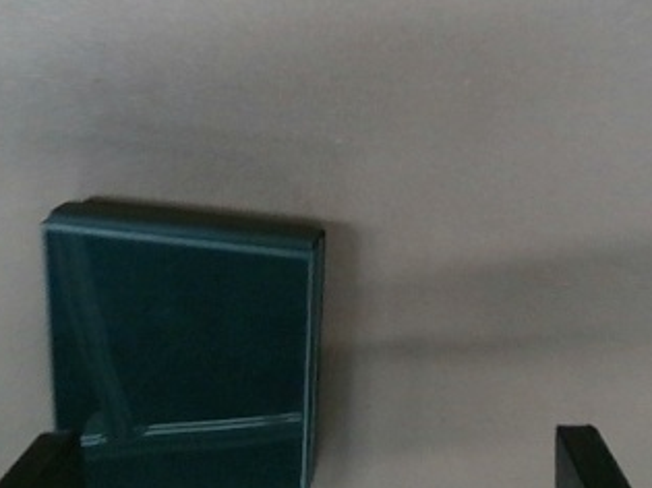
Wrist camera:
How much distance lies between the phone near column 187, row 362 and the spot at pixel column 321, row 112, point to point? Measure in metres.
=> It's about 0.073 m.
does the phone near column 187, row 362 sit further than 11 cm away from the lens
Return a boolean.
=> true
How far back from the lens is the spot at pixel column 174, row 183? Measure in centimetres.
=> I'd estimate 21.4 cm.
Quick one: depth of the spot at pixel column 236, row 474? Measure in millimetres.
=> Maybe 221 mm.
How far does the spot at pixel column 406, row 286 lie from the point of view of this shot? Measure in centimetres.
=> 21.0 cm from the camera.
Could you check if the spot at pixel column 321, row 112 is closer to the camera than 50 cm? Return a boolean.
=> true
